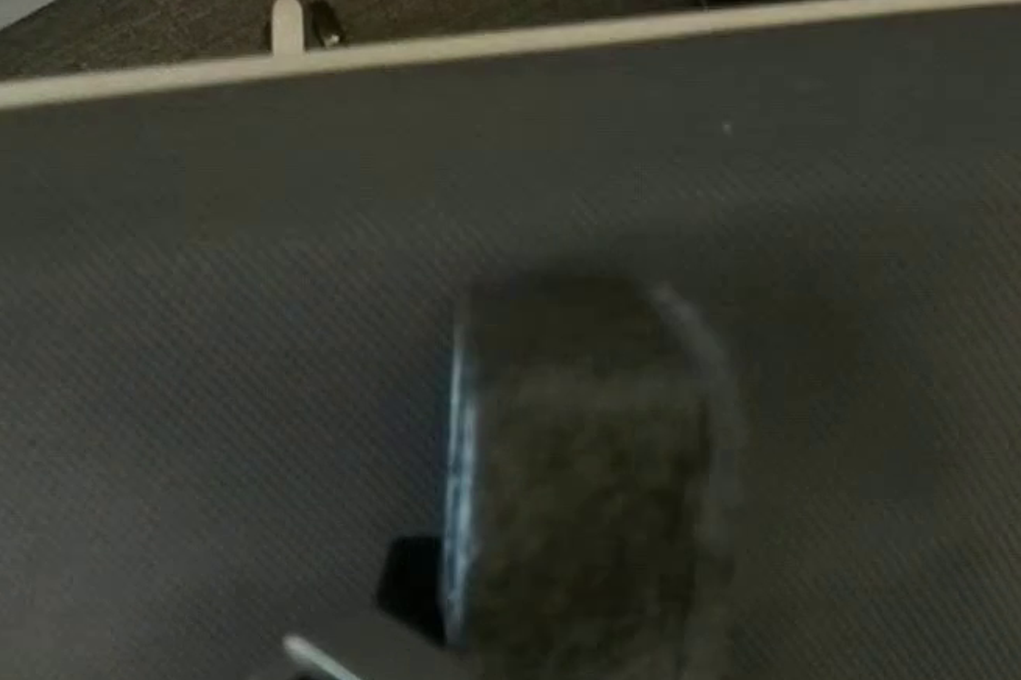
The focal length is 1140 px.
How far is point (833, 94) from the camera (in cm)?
16.5
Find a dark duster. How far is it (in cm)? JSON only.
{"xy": [582, 502], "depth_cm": 13.2}
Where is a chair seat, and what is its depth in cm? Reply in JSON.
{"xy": [81, 442], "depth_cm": 16.0}
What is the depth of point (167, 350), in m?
0.158
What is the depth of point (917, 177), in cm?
16.6
